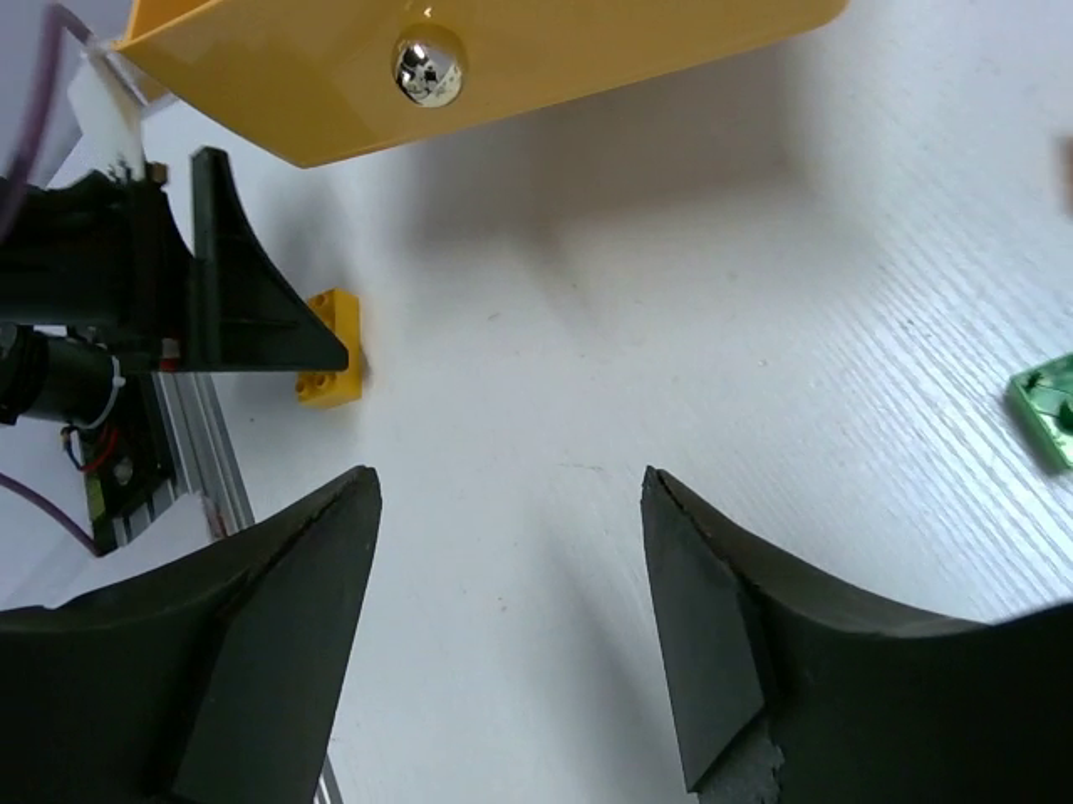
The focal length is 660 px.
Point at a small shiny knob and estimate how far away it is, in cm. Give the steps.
Position in the image: (430, 76)
Edges: (397, 67), (462, 83)
Size in pixels = √((462 - 397)² + (83 - 67)²) = 67 px
Real size ≈ 1.9 cm
Distance = focal length · real size / size in pixels = 660 · 1.9 / 67 = 18.7 cm
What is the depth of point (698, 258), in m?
0.289
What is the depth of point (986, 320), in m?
0.229
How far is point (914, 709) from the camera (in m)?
0.050
